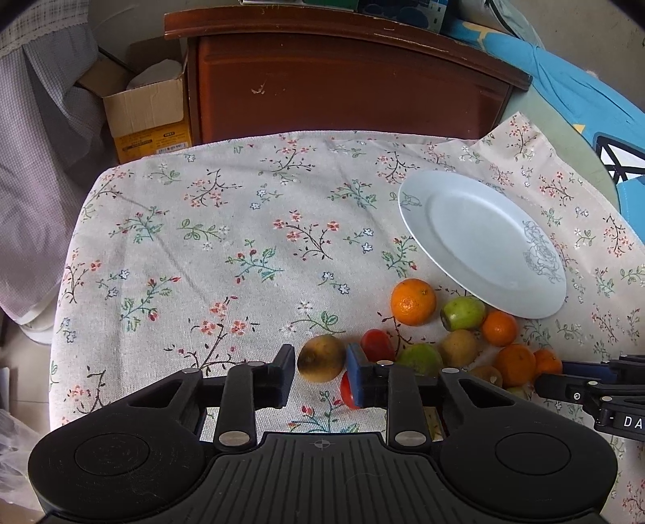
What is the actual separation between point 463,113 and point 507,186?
0.126 m

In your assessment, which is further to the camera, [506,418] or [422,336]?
[422,336]

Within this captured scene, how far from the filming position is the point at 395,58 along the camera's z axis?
0.271 metres

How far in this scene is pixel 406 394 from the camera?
81 mm

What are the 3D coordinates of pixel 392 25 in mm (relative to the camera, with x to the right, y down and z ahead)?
(72, -264, 224)

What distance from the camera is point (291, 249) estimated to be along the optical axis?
0.234 m

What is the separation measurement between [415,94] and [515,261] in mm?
241

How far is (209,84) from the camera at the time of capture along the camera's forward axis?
0.246 meters

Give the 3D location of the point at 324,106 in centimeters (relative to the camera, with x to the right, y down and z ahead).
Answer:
(0.1, -20.0, 30.9)

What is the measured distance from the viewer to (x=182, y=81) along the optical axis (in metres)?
0.315

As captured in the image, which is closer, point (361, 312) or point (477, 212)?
point (361, 312)

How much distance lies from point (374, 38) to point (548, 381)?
0.349 meters

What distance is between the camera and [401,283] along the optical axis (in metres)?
0.202

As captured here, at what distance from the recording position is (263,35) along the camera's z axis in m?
0.218

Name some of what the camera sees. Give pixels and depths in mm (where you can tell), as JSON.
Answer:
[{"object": "cardboard box", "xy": [147, 117], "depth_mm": 337}, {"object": "tablecloth", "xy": [202, 242], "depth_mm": 226}, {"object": "dark wooden cabinet", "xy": [343, 81], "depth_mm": 287}, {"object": "blue cloth", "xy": [585, 101]}, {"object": "brown kiwi", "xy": [321, 357], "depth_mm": 160}]

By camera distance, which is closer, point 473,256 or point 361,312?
point 361,312

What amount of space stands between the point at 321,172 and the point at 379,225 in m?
0.089

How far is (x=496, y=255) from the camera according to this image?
25.9 cm
